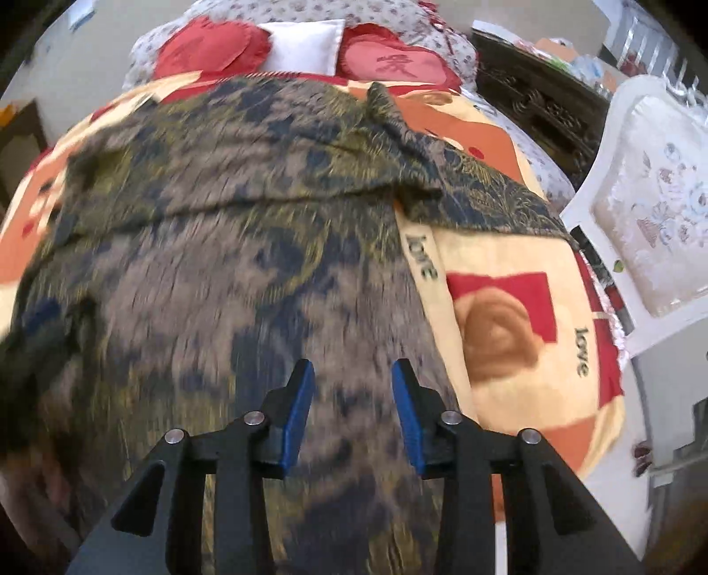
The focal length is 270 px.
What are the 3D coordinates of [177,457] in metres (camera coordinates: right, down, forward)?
(-0.044, 0.040, 0.048)

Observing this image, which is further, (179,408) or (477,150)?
(477,150)

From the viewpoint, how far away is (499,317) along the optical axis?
0.247 meters

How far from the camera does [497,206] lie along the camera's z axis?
1.007 feet

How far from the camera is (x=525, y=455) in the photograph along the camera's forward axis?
0.173 ft

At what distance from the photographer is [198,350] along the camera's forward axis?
0.504 feet

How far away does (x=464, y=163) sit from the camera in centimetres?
30.7

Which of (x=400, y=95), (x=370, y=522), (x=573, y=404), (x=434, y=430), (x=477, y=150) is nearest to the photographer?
(x=434, y=430)

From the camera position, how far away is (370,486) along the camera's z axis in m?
0.129

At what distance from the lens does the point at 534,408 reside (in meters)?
0.209

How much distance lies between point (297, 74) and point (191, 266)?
0.408m

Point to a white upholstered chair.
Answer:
(655, 212)

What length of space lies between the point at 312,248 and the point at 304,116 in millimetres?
178

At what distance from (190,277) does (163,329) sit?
0.148 ft

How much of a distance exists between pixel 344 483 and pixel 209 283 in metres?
0.161

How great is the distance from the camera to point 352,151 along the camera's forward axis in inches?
10.09

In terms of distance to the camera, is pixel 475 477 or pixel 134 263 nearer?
pixel 475 477

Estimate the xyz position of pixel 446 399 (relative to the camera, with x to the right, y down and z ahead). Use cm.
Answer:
(6.2, 7.0, 16.9)
